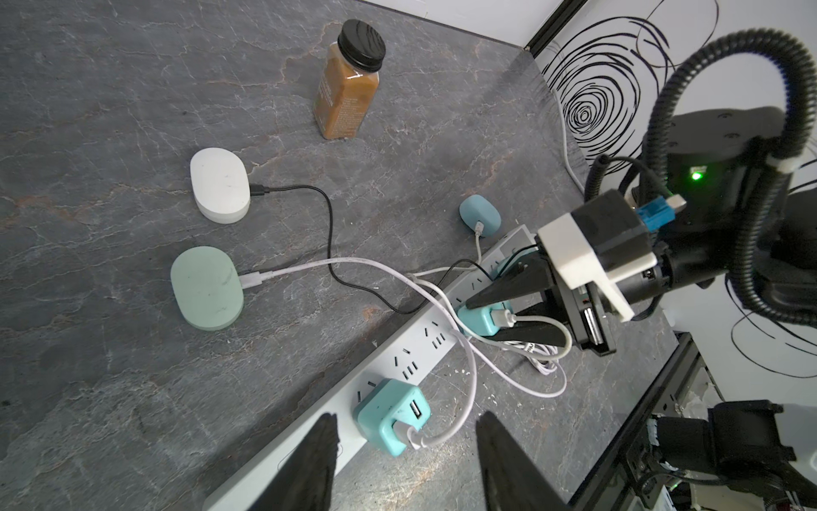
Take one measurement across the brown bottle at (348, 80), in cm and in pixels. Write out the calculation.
True size ≈ 5.4 cm
Edges: (323, 74), (376, 88)
Apparent size = √((376 − 323)² + (88 − 74)²) = 55 px
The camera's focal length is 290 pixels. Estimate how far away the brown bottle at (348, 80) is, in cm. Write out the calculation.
Distance from the camera = focal length × true size ÷ apparent size = 290 × 5.4 ÷ 55 = 28.5 cm
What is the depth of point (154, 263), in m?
0.219
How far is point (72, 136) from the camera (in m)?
0.220
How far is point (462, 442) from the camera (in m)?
0.292
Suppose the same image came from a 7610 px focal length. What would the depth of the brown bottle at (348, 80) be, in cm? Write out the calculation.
Distance from the camera = focal length × true size ÷ apparent size = 7610 × 5.4 ÷ 55 = 747.2 cm
